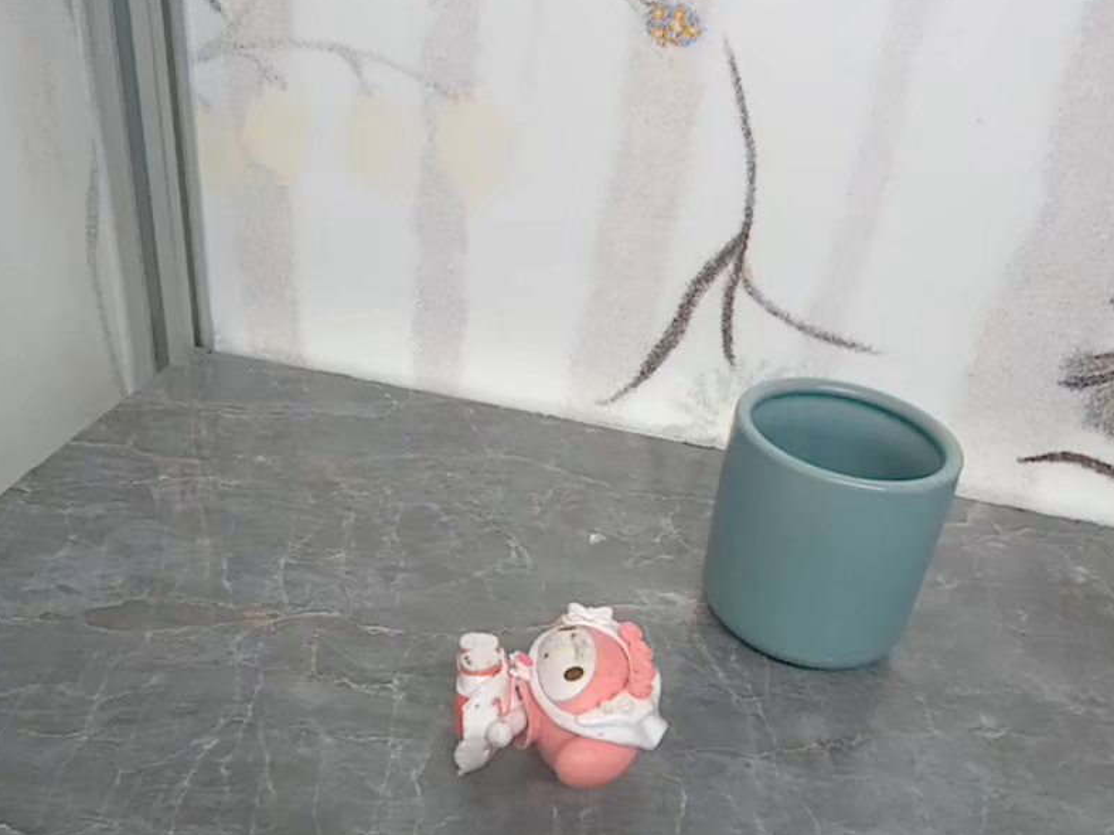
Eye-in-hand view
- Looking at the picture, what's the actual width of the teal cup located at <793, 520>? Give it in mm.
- It measures about 72 mm.
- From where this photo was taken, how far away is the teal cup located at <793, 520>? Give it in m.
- Somewhere near 0.305 m.
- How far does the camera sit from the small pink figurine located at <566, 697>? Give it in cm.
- It's roughly 26.1 cm from the lens.
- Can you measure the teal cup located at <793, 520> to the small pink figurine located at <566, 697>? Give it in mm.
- My estimate is 97 mm.
